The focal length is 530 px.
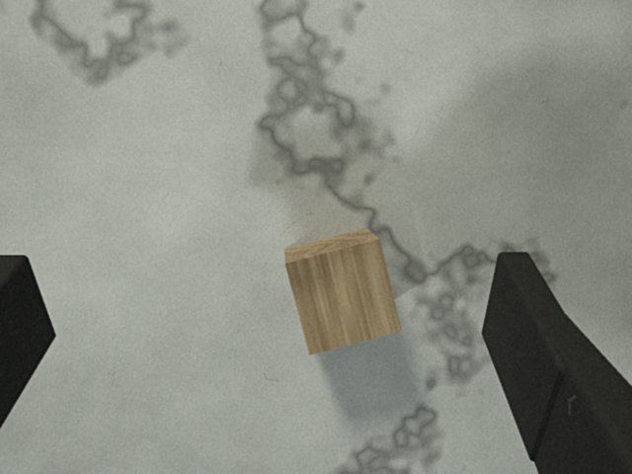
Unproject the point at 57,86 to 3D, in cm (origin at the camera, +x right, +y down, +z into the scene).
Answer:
(-8.5, -4.9, 17.4)

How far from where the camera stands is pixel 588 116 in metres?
0.19

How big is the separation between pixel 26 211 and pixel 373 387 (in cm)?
13.6

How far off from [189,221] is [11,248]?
6.0 centimetres

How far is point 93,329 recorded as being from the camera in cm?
18.5

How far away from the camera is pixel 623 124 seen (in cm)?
18.7

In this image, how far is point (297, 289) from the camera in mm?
157

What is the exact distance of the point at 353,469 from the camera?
0.20 m

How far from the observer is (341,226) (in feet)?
0.61

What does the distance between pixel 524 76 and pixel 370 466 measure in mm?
151

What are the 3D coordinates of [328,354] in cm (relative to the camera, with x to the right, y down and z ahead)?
(0.4, 4.2, 19.1)

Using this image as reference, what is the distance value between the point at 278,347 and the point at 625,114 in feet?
0.48

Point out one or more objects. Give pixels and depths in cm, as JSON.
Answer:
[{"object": "block", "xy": [342, 290], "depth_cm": 15.8}]

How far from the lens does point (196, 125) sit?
0.585ft

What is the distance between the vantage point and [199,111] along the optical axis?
0.583 feet
